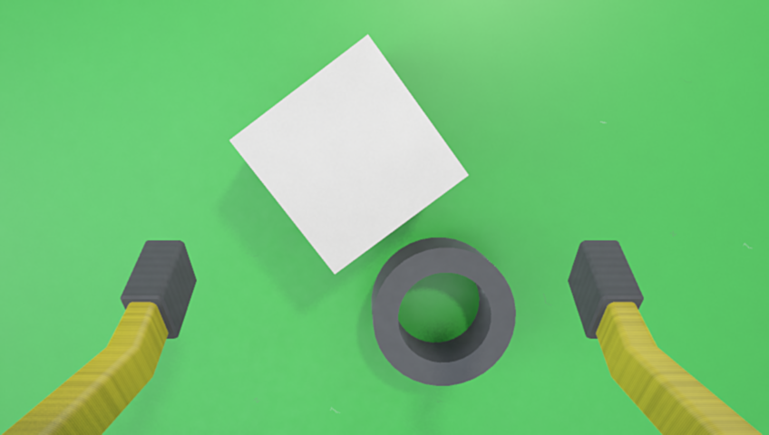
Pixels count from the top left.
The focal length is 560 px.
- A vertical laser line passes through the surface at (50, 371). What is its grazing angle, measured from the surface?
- 90°
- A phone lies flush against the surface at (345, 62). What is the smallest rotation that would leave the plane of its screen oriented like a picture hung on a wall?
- 90°
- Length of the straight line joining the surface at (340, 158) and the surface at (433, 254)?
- 5 cm
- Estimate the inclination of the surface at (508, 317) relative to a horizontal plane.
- 0°
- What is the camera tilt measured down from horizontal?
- 81°
